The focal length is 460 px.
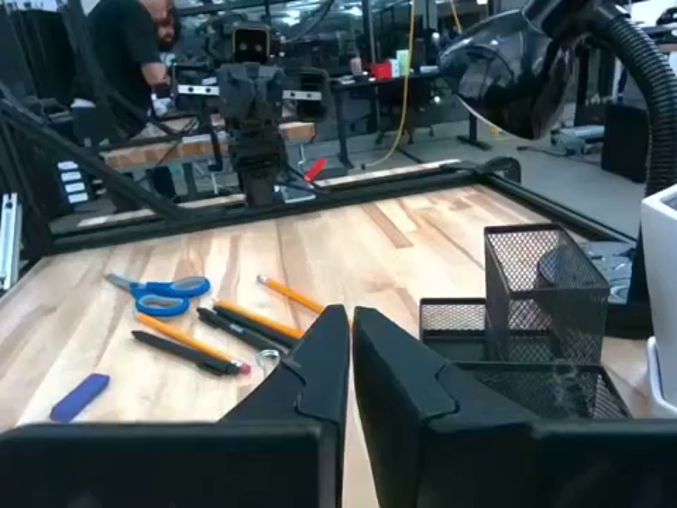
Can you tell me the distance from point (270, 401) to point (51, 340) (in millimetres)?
498

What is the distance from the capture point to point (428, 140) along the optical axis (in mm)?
5216

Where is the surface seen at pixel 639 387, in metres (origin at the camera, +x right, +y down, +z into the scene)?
(0.206, 0.092, 0.325)

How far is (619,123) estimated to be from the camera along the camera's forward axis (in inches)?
134.50

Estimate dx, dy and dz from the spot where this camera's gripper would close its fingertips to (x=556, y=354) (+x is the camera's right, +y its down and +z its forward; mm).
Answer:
(126, 43, 173)

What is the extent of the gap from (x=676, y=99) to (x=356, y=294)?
305 mm

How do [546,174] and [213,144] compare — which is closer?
[213,144]

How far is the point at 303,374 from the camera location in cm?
7.1

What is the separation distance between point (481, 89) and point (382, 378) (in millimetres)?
402

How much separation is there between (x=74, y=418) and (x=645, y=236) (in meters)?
0.422

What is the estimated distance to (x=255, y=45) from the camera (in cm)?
56.1

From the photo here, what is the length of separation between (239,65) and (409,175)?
1.285 ft

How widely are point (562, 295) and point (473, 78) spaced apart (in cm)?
24.2

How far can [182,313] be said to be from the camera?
48.5 cm

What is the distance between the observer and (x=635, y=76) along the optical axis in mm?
343

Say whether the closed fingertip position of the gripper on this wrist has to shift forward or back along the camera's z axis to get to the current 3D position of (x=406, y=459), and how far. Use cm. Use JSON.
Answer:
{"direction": "back", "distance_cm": 4.4}

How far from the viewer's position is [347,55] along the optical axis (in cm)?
452.1

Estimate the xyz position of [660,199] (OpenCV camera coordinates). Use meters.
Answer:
(0.182, -0.031, 0.269)

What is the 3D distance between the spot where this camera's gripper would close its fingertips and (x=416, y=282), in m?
0.393

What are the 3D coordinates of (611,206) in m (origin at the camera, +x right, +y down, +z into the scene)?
(1.670, -0.291, 2.895)

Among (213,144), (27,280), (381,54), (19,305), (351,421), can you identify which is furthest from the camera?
(381,54)

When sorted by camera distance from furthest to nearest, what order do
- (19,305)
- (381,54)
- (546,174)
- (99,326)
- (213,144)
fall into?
(381,54), (546,174), (213,144), (19,305), (99,326)

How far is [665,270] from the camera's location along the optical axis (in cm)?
26.5

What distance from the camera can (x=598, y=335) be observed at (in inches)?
10.39

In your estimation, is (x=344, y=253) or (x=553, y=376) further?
(x=344, y=253)

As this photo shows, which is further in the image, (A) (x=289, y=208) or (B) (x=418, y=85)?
(B) (x=418, y=85)

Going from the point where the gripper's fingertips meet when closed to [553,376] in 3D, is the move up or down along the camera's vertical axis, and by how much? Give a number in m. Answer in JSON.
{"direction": "down", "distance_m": 0.054}
